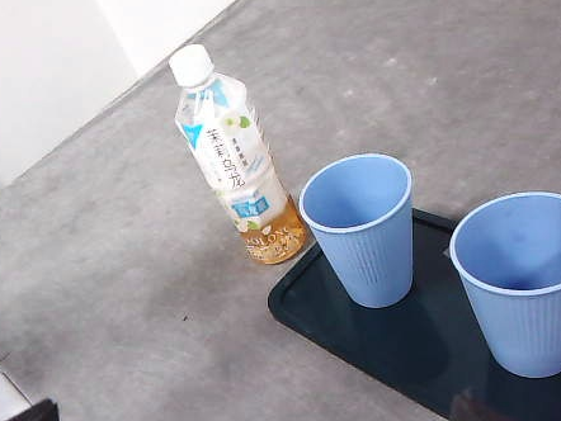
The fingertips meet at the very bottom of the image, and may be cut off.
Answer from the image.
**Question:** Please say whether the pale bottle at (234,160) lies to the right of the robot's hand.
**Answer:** no

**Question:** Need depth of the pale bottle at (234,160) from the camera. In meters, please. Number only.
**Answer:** 0.46

